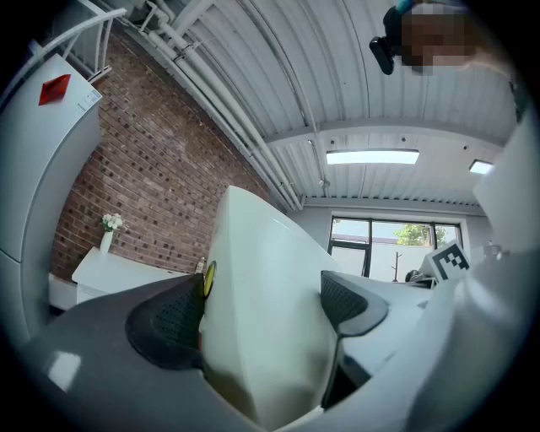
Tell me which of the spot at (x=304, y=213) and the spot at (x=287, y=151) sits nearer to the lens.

the spot at (x=287, y=151)

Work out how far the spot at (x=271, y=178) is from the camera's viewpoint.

2.30 meters

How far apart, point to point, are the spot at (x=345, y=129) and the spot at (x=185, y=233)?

2.15 meters

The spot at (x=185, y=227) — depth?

1.22 meters

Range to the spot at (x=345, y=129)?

1.19 meters

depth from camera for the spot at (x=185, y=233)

1.22 meters

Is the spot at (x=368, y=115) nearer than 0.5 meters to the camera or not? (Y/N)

N

